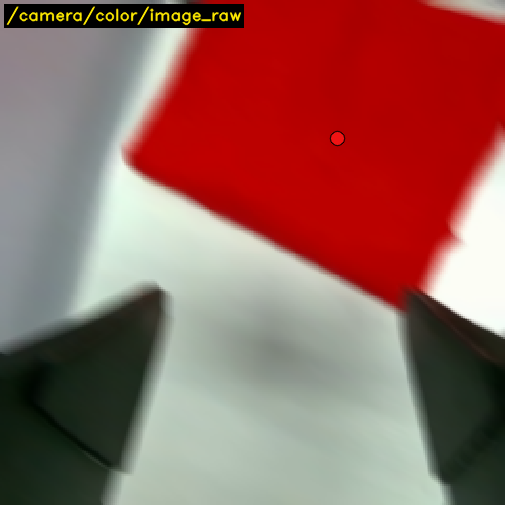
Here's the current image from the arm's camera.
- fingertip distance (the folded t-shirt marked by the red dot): 8.5in.
